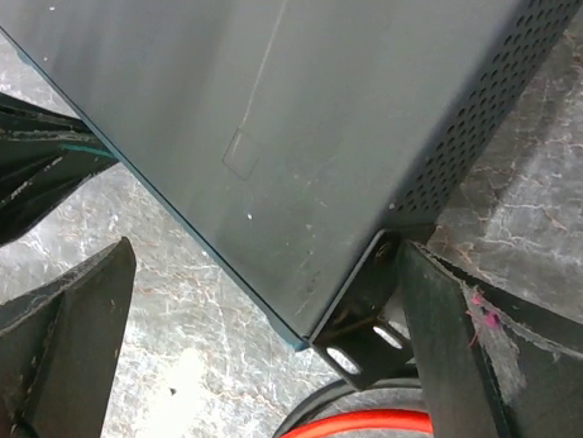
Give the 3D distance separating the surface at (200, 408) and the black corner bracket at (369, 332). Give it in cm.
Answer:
10.6 cm.
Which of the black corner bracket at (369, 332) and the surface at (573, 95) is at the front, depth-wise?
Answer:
The surface at (573, 95).
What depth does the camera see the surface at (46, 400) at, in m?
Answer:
0.092 m.
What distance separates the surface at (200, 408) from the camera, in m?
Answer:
0.233 m.
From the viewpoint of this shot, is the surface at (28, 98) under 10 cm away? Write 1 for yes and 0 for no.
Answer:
0
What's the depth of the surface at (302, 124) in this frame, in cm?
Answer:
14.6 cm.
